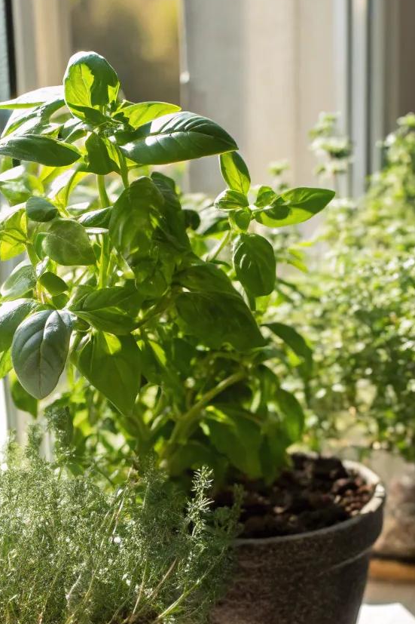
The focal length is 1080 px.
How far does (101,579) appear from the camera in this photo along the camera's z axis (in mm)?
720

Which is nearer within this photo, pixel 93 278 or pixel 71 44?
pixel 93 278

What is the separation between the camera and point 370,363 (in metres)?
1.07

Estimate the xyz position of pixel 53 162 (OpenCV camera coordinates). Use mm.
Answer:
(-95, -92, 675)

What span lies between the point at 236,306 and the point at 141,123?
0.14 m

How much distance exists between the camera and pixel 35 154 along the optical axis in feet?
2.20

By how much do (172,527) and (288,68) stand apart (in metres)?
0.95

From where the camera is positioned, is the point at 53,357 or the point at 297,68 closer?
the point at 53,357

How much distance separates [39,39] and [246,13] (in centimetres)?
51

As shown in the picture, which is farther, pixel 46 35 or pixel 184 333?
pixel 46 35

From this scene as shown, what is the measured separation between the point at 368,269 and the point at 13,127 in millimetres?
484

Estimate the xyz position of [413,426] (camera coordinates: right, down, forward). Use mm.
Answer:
(213, 118, 1113)

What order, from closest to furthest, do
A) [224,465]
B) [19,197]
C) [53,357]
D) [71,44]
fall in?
[53,357]
[19,197]
[224,465]
[71,44]

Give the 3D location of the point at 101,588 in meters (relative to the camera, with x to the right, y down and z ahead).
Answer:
(-0.07, 0.19, 0.72)

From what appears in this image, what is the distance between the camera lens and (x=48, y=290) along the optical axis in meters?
0.71

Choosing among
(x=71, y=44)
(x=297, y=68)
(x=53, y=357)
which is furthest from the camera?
(x=297, y=68)

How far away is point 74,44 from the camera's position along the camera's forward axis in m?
1.14

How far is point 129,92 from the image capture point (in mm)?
1236

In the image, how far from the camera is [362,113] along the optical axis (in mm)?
1639

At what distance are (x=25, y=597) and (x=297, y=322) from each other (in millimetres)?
507

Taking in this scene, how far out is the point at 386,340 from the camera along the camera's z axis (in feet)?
3.50

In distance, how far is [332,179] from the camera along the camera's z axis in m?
1.58

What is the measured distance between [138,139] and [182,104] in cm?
68
